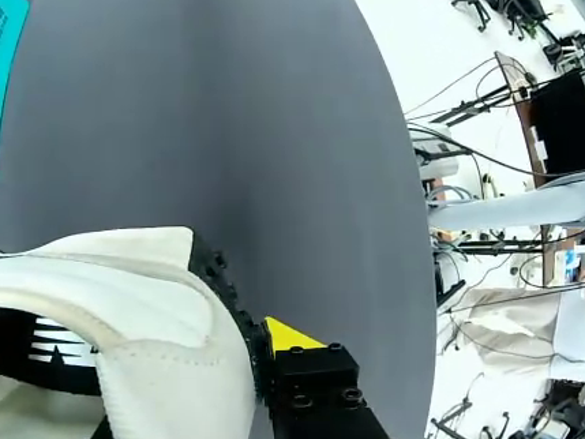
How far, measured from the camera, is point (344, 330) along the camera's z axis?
0.400 m

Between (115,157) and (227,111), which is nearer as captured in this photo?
(115,157)

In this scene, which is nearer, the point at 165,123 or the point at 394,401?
the point at 165,123

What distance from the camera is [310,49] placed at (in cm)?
42.0

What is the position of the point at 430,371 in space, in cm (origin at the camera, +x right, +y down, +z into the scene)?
(27.7, 28.6, 45.2)

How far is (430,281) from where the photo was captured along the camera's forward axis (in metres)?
0.454

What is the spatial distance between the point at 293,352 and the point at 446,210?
0.968 m

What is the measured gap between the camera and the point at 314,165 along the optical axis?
40.2 cm

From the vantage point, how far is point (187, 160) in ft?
1.148

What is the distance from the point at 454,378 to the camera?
147.1cm

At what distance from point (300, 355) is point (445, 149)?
1.112m

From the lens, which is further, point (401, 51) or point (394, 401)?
point (401, 51)

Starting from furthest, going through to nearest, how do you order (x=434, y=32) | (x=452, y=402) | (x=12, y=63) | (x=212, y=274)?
1. (x=434, y=32)
2. (x=452, y=402)
3. (x=12, y=63)
4. (x=212, y=274)

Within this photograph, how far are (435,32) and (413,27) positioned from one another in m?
0.268

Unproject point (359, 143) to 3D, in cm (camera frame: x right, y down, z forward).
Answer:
(10.6, -11.5, 42.8)

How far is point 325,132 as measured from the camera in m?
0.412

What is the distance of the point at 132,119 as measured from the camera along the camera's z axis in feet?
1.082

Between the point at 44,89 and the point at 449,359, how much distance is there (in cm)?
209.2

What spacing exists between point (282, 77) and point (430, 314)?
463mm

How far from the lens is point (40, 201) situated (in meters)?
0.280

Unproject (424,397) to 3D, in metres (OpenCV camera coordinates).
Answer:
(0.280, 0.347, 0.449)

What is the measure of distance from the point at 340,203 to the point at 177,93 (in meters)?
0.278

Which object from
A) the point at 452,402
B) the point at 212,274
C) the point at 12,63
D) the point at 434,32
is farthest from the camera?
the point at 434,32
